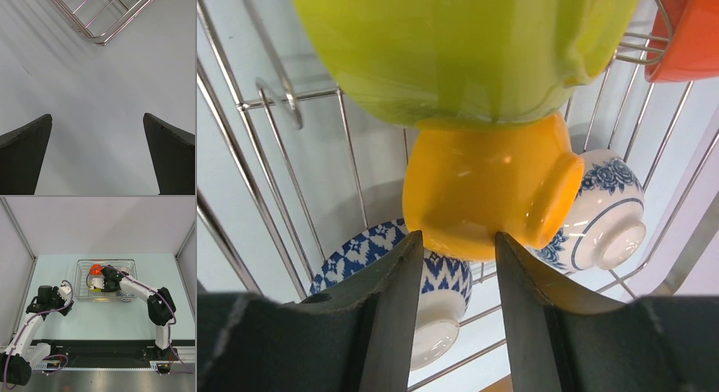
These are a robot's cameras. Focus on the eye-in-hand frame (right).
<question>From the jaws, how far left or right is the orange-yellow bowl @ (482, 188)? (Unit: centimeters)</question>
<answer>right by 1.1 cm</answer>
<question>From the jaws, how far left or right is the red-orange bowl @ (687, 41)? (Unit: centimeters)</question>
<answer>right by 9.8 cm</answer>
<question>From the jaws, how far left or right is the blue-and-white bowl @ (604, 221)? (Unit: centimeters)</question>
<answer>right by 11.4 cm</answer>
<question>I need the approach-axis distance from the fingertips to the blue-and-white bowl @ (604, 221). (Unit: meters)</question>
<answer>0.063 m</answer>
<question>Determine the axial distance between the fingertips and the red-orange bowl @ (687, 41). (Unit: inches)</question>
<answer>2.2 in</answer>
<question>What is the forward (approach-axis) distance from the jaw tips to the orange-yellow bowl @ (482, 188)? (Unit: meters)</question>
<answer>0.013 m</answer>
